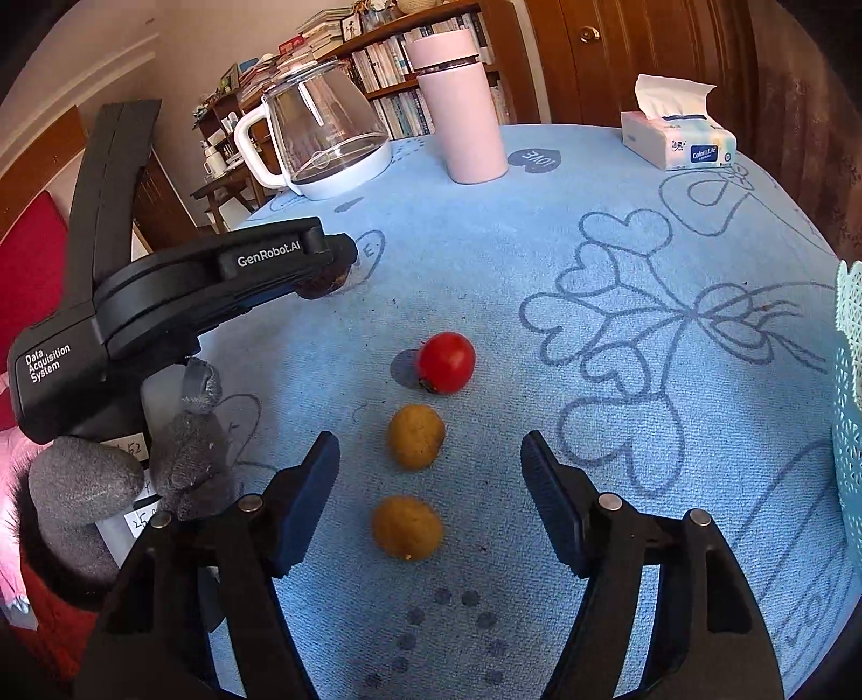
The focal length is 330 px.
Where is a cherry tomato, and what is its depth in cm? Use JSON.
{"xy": [447, 358], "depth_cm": 14.8}
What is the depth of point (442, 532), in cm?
10.9
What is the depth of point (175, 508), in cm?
8.3
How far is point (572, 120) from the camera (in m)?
0.90
